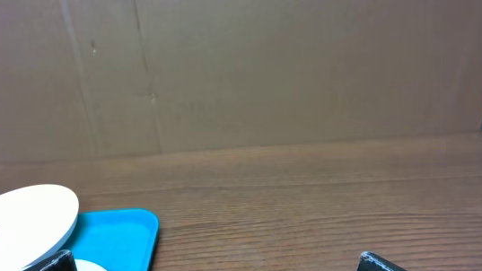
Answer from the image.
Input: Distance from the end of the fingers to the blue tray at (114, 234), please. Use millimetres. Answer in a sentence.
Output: The blue tray lies roughly 344 millimetres from the fingertips.
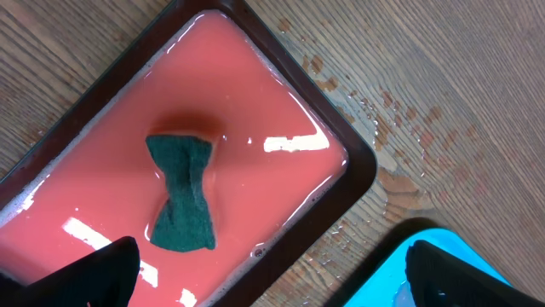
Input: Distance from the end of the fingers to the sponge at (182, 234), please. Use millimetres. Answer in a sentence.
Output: The sponge lies roughly 131 millimetres from the fingertips.
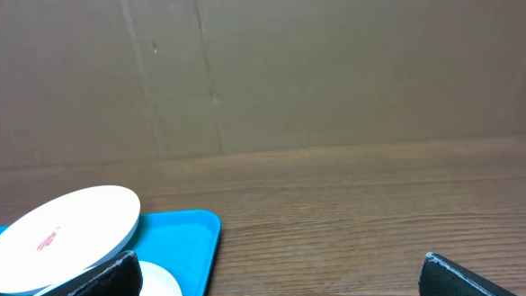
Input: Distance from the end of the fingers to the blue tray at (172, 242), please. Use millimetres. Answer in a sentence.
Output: The blue tray lies roughly 336 millimetres from the fingertips.
